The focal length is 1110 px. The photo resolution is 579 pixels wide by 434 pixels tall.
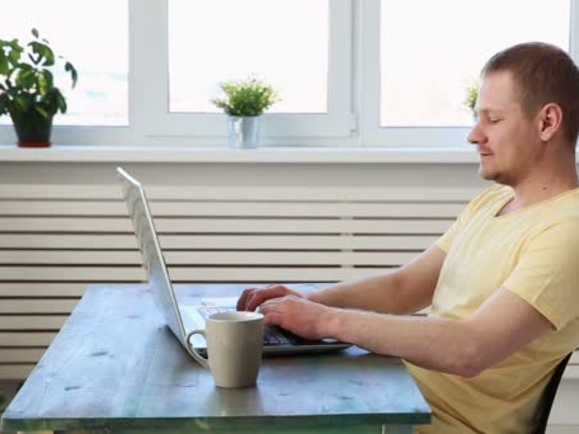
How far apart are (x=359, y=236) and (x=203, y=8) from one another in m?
0.85

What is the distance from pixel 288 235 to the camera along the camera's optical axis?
10.8ft

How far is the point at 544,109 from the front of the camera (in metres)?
1.84

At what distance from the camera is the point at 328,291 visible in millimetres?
2018

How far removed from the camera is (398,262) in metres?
3.29

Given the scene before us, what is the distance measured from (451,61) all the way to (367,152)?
1.39 ft

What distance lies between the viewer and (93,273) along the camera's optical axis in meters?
3.29

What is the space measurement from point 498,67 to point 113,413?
92 centimetres

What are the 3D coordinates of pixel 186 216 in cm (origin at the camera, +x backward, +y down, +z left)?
(-328, 0, 30)

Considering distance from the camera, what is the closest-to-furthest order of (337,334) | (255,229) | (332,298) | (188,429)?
(188,429) → (337,334) → (332,298) → (255,229)

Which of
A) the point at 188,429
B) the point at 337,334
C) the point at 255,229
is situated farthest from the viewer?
the point at 255,229

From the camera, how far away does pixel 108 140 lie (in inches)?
136

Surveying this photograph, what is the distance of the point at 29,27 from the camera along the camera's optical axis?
3382 millimetres

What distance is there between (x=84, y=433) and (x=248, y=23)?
2190mm

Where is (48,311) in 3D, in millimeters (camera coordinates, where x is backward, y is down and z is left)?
(-3302, 280, 712)

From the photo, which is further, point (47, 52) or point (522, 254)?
point (47, 52)

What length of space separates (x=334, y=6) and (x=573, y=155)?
63.4 inches

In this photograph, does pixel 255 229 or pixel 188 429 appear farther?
pixel 255 229

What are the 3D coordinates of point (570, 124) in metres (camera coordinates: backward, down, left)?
(-1.86, -0.15, -0.47)

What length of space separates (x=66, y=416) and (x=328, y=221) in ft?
6.51

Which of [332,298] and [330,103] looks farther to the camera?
[330,103]

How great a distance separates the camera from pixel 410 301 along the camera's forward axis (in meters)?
2.14

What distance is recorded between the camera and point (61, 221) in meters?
3.26
